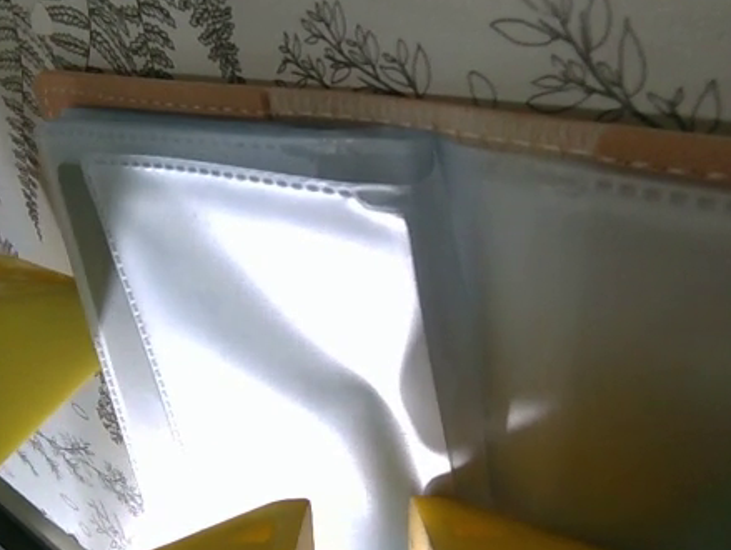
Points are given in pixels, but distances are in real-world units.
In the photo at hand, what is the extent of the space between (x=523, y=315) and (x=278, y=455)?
60mm

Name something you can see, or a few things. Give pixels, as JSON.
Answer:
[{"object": "clear sleeve", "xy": [285, 315]}]

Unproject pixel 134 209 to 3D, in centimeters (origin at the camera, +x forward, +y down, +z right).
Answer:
(10.7, -1.1, -3.8)

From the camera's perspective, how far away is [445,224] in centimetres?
7.5

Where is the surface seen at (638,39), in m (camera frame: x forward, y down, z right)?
(0.058, -0.021, 0.024)

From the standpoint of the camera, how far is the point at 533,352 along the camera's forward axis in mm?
75

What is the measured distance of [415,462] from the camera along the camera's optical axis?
9.4cm

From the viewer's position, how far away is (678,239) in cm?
6.1

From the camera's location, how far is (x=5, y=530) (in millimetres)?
289

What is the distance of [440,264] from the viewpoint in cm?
7.7

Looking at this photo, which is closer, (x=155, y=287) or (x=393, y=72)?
(x=393, y=72)

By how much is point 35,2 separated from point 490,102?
0.293ft

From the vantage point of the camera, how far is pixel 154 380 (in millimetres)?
132

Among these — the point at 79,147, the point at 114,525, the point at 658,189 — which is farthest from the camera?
the point at 114,525

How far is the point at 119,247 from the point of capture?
11.5 centimetres

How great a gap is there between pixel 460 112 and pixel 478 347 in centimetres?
2.8

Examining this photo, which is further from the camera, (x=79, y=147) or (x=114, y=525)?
(x=114, y=525)

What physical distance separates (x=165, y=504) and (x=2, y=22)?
11.1 cm
